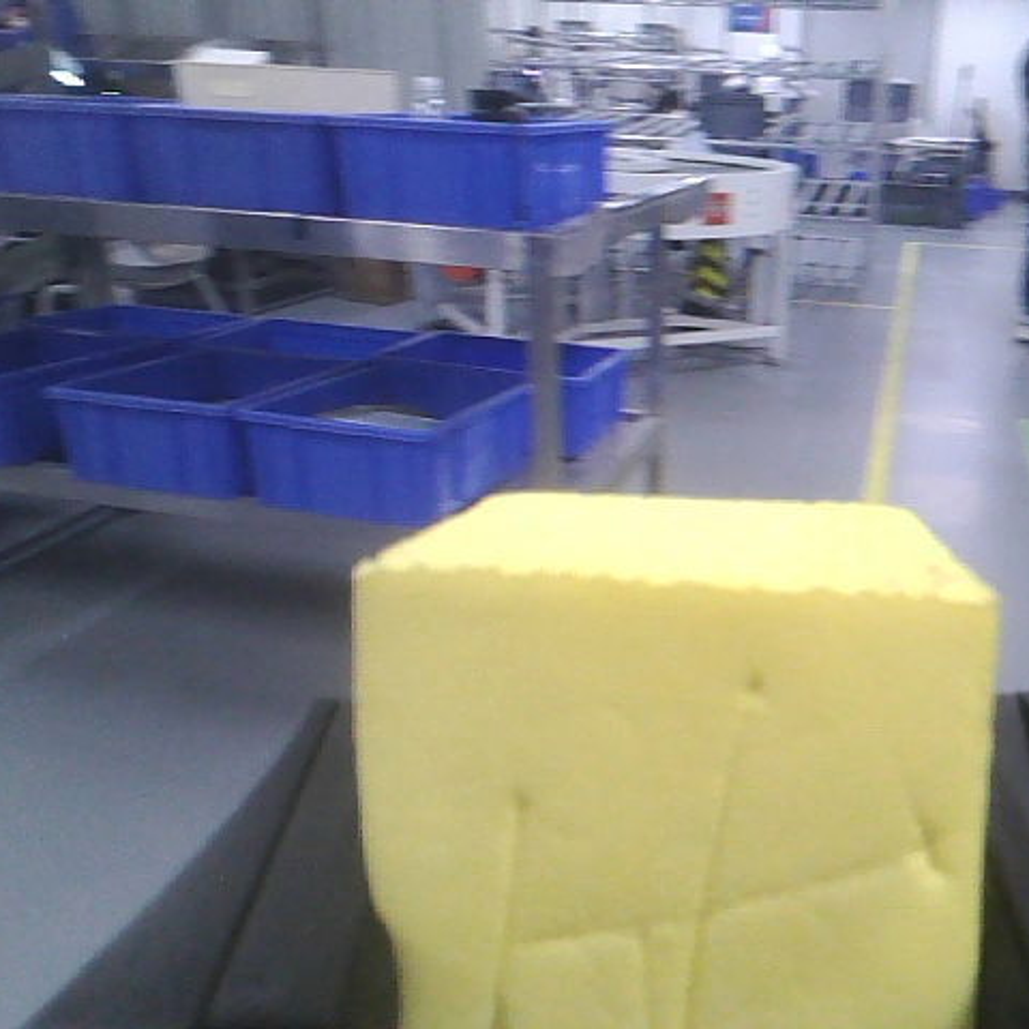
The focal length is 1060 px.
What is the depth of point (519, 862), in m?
0.081
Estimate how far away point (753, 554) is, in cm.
8.4
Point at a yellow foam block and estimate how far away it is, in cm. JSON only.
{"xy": [674, 738], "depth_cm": 7.8}
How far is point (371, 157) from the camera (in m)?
1.670
